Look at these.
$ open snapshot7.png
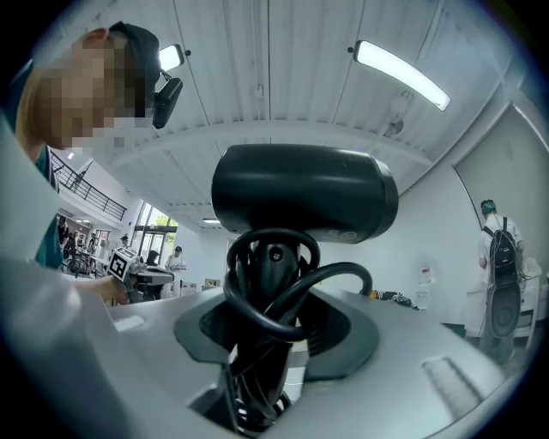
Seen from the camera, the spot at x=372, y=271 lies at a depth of 3.1 meters.
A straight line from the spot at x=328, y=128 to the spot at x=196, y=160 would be 1.9 meters long.
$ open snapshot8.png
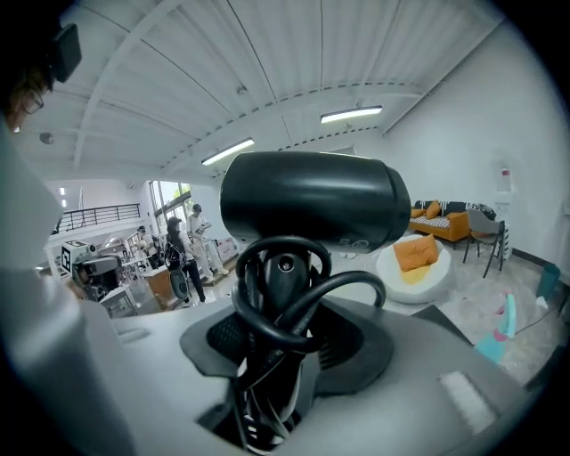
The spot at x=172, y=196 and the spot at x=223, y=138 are 5.2 meters apart.
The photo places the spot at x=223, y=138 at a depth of 2.2 meters.
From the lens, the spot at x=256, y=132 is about 2.5 meters away.
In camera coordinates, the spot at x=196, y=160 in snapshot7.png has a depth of 1.8 meters.
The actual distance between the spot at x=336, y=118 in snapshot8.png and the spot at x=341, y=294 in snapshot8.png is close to 2.8 meters.
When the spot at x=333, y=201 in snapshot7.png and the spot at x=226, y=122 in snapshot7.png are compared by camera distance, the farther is the spot at x=226, y=122 in snapshot7.png.
